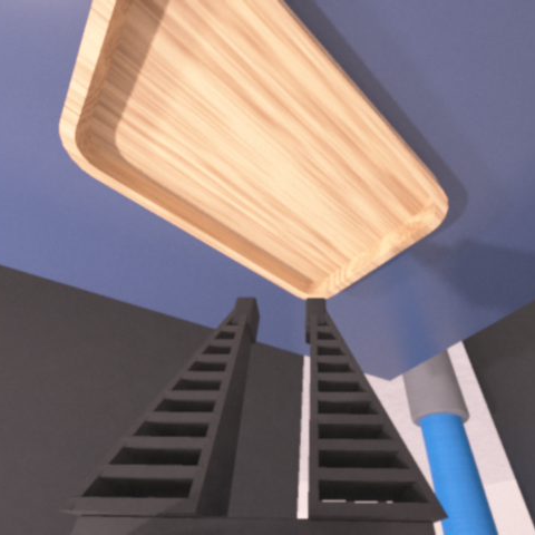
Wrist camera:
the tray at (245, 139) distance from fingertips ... 112 millimeters
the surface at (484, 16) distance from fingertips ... 170 millimeters
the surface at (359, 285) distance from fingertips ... 155 millimeters
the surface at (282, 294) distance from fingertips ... 156 millimeters
